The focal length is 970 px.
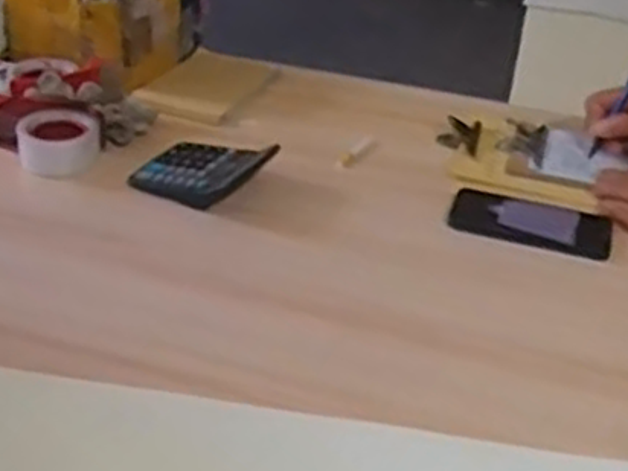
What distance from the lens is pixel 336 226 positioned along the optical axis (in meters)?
1.03

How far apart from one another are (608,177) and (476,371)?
380 millimetres

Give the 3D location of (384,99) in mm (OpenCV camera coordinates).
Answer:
(93, -181, 1305)

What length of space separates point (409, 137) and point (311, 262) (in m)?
0.32

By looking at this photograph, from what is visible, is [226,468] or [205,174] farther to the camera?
[205,174]

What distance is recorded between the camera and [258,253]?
3.178 feet

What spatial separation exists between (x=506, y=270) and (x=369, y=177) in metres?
0.21

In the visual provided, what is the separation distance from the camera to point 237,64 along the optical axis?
1396mm

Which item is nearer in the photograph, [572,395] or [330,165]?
[572,395]

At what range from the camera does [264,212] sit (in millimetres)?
1038

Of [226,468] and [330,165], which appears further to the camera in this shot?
[330,165]

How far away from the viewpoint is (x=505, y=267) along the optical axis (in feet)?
3.27

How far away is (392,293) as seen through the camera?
93.4cm

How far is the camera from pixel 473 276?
980 mm

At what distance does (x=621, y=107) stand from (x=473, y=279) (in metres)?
0.35

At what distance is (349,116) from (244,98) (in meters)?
0.15

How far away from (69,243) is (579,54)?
6.657 ft

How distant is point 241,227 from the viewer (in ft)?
3.31

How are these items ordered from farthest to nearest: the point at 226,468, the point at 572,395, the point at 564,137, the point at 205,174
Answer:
the point at 564,137, the point at 205,174, the point at 572,395, the point at 226,468

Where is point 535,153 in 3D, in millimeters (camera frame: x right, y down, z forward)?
(261, -98, 1181)

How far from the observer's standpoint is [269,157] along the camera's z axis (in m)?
1.09

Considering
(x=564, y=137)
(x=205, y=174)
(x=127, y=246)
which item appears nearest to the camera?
(x=127, y=246)

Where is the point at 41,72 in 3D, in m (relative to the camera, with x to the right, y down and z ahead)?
(-0.337, -0.202, 1.172)
